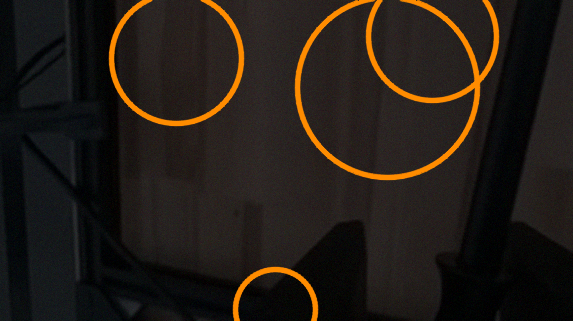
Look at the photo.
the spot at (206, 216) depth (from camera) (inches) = 17.0
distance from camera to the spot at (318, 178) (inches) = 15.4
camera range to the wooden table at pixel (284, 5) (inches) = 15.0
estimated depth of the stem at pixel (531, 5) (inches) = 3.3
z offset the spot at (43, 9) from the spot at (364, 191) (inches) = 46.7
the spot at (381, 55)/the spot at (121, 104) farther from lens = spot at (121, 104)
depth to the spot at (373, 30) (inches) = 14.2
